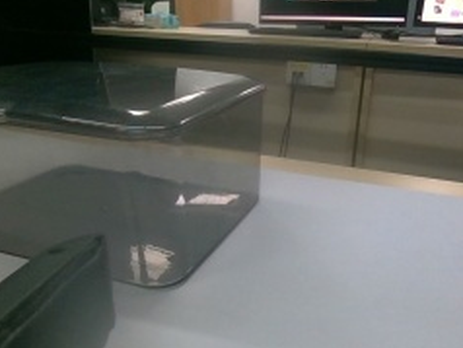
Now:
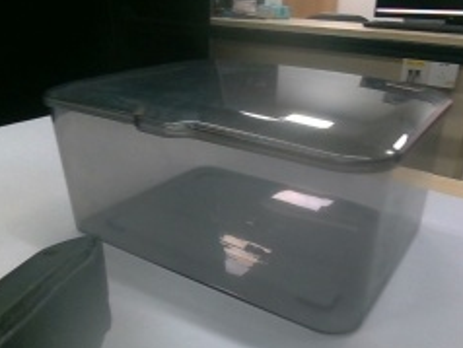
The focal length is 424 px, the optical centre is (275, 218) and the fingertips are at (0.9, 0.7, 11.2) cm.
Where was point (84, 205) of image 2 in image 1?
out of view
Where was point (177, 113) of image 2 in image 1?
out of view
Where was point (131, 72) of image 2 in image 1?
out of view
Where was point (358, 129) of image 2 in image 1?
[157, 105]
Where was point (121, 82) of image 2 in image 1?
out of view
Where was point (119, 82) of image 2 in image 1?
out of view
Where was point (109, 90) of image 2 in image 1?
out of view
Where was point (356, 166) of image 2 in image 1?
[150, 134]
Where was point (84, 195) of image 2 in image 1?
out of view
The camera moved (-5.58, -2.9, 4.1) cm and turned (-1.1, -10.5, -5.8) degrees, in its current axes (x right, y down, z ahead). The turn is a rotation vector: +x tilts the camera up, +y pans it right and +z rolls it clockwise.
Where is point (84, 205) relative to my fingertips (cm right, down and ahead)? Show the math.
Same point in image 1: out of view, so can't triangulate
Depth by eye ~ 29.2 cm
Right of the camera = (x - centre x) * depth / focal length = (84 - 275) * 29.2 / 424 = -13.2 cm
Down from the camera = (y - centre y) * depth / focal length = (205 - 218) * 29.2 / 424 = -0.9 cm
From the fingertips = (right, down, depth) - fingertips = (-13.2, -0.9, 29.2) - (0.9, 0.7, 11.2) = (-14.1, -1.6, 18.0) cm
Between the fingers? no
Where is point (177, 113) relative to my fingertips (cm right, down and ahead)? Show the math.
Same point in image 1: out of view, so can't triangulate
Depth by eye ~ 22.2 cm
Right of the camera = (x - centre x) * depth / focal length = (177 - 275) * 22.2 / 424 = -5.1 cm
Down from the camera = (y - centre y) * depth / focal length = (113 - 218) * 22.2 / 424 = -5.5 cm
From the fingertips = (right, down, depth) - fingertips = (-5.1, -5.5, 22.2) - (0.9, 0.7, 11.2) = (-6.0, -6.2, 11.0) cm
Between the fingers? no
